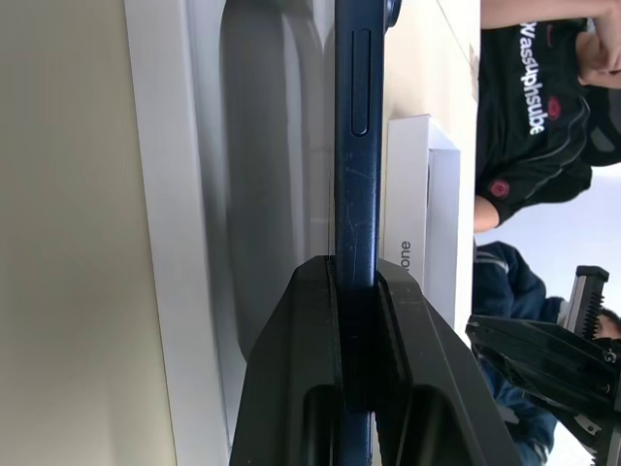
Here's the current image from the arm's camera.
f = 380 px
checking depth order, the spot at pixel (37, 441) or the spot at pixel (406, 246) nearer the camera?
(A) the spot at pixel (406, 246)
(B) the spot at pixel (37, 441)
B
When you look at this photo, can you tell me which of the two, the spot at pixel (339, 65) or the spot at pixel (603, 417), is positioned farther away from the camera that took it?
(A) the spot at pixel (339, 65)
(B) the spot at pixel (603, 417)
B
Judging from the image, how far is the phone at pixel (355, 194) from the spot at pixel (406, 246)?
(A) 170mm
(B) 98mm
A
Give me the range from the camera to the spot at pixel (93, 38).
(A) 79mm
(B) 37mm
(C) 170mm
A
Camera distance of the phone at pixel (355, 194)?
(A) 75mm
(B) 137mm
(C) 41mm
A
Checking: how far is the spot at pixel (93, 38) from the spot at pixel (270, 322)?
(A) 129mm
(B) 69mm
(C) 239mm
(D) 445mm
B
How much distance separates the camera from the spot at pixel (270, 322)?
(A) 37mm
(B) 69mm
B
